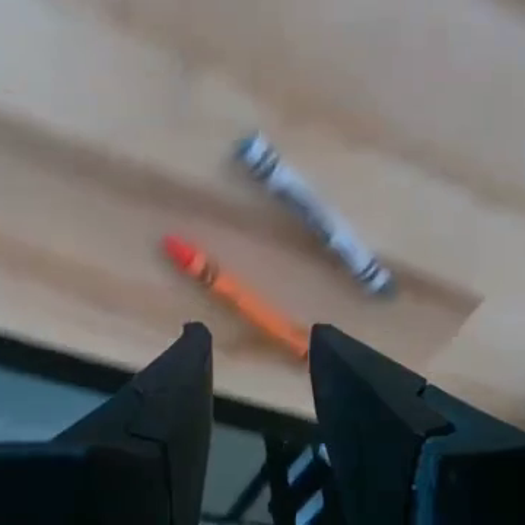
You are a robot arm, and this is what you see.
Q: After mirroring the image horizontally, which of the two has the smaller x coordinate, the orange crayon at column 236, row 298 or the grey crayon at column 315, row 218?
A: The grey crayon.
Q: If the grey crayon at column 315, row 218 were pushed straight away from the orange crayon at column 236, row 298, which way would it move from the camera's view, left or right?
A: Right.
